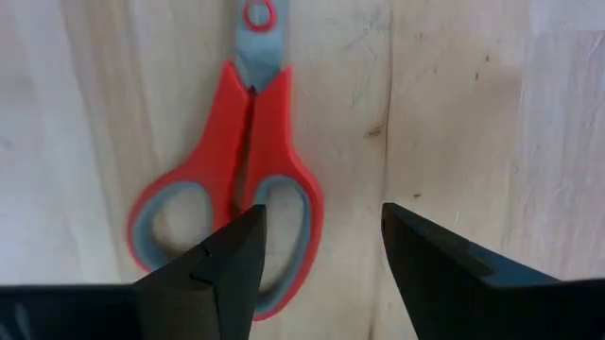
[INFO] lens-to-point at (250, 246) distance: 8cm
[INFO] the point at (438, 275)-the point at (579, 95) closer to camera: the point at (438, 275)
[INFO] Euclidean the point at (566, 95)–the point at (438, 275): 8cm
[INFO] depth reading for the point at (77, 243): 13cm
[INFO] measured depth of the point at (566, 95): 10cm
